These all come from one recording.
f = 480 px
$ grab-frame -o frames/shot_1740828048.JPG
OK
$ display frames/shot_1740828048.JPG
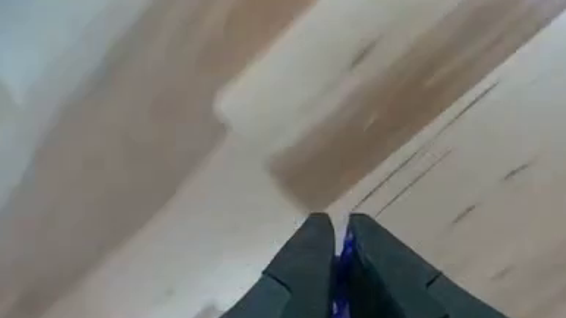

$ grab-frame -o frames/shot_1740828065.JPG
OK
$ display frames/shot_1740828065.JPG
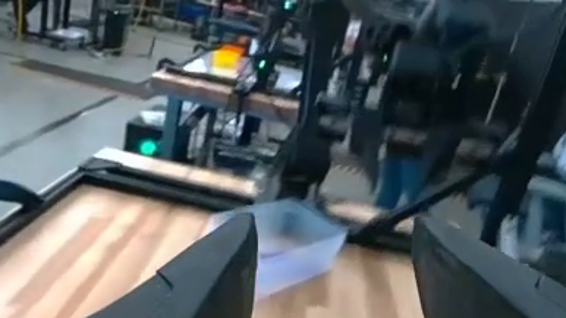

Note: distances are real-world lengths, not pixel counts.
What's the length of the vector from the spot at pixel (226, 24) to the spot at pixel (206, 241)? 3291 mm
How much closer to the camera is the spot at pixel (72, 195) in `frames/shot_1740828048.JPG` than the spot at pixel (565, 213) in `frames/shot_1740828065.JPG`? 1871 mm
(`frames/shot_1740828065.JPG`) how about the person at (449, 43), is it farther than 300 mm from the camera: yep
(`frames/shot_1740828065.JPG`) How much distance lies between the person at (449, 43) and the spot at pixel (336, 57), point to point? 350 mm
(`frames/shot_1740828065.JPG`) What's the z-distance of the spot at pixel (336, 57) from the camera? 792 mm
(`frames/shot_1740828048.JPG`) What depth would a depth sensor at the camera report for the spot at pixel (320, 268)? 77 mm
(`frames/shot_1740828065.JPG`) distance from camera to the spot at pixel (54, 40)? 5555 mm
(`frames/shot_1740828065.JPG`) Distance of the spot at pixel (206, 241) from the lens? 88 mm
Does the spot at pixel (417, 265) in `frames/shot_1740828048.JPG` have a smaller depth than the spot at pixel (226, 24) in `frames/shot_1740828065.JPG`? yep
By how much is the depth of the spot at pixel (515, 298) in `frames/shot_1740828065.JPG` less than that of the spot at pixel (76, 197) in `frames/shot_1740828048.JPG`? 82 mm
